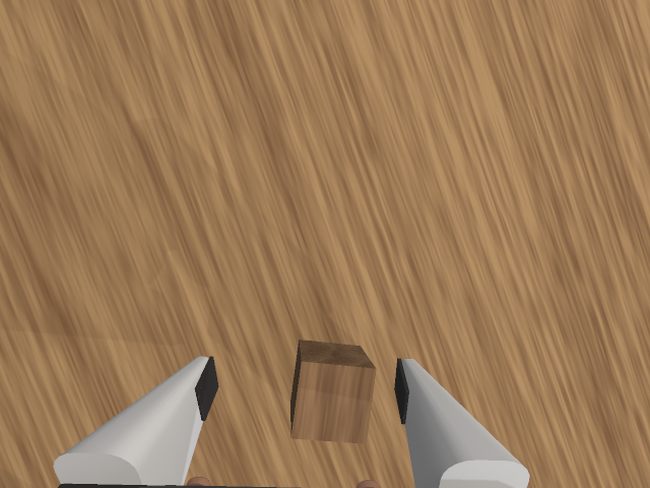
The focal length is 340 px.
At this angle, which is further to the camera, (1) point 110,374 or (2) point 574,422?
(2) point 574,422

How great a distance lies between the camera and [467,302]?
147mm

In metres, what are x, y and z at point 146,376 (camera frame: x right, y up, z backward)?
(-0.070, -0.052, -0.133)

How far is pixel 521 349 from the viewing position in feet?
0.493

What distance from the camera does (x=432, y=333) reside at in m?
0.146

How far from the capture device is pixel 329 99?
0.461ft

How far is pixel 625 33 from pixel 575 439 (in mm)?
185

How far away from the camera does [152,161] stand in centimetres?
13.3

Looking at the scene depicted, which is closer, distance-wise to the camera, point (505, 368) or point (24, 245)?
point (24, 245)

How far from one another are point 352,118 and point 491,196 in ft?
0.225

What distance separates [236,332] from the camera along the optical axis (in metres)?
0.137

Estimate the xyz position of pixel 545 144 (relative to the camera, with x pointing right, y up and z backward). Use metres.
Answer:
(0.098, 0.044, -0.151)

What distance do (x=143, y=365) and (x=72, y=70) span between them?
116mm

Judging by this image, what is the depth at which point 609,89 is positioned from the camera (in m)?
0.154

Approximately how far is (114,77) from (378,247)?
123 mm

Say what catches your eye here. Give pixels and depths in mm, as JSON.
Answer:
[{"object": "block", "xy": [331, 392], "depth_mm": 115}]

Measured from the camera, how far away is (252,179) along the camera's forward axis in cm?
13.7
